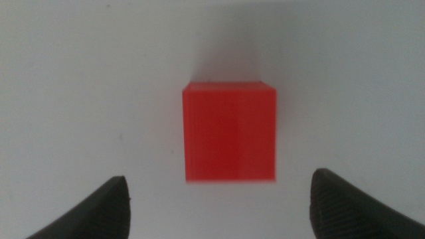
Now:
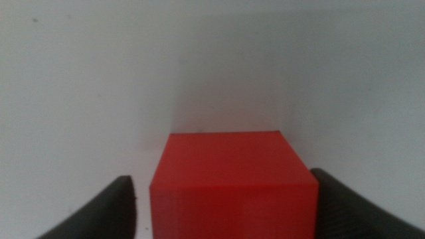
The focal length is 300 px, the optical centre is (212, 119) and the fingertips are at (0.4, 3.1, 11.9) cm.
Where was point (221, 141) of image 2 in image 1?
[222, 84]
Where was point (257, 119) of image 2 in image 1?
[246, 72]
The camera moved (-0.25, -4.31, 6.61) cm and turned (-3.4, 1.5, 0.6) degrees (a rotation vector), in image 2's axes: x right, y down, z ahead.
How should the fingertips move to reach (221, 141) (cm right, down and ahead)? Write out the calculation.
Match in image 1: (222, 84)
Lens distortion: small
Corrected for the turn = (222, 84) rotated by (3.4, -1.5, -0.6) degrees = (214, 66)
Disparity in y = 66 - 141 = -75 px
Pixels from centre = 66 - 119 = -53 px
Depth = (focal length * move down - pixels from centre * move ahead) / disparity = (300 * (-4.31) - (-53) * 6.61) / (-75) = (-1293 - (-350.33)) / (-75) = -942.67 / (-75) = 12.6 cm
Right of the camera = (x - centre x) * depth / focal length = (221 - 212) * 12.6 / 300 = 0.4 cm
Down from the camera = (y - centre y) * depth / focal length = (141 - 119) * 12.6 / 300 = 0.9 cm
Offset = (right, down, depth) - fingertips = (0.4, 0.9, 12.6) - (0.4, 3.1, 11.9) = (0.0, -2.2, 0.7) cm
Is that point where the fingertips would close? no
